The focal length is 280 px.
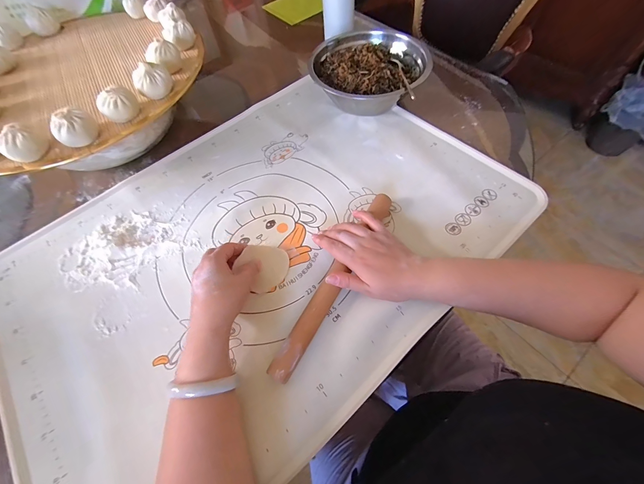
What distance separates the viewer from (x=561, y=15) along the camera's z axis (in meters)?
1.153

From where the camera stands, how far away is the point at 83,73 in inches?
16.83

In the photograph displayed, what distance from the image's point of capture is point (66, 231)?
43.5cm

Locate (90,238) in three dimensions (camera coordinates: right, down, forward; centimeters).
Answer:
(-35.1, -0.5, 42.6)

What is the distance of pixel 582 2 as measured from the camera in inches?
41.33

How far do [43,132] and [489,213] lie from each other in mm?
575

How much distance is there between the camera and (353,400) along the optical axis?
0.301m

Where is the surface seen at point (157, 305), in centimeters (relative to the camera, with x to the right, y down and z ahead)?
(-21.6, 8.4, 36.9)

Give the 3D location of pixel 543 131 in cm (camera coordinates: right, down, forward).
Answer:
(111.7, -55.8, 141.8)

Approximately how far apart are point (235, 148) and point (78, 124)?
0.714 feet

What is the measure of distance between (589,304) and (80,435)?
1.805 ft

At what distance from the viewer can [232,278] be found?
31.8cm

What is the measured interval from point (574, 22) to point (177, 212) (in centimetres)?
162.4

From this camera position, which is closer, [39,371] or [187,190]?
[39,371]

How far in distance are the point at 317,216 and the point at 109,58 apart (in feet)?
1.351

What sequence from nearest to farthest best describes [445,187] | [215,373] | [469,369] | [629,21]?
1. [215,373]
2. [445,187]
3. [469,369]
4. [629,21]

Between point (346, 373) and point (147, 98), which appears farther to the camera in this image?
point (147, 98)

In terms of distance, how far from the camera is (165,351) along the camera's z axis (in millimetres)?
341

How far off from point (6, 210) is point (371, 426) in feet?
2.372

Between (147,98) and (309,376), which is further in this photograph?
(147,98)

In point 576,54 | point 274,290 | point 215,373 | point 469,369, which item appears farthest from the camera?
point 576,54

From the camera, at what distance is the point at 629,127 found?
4.049ft

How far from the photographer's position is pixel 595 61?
1.152 meters
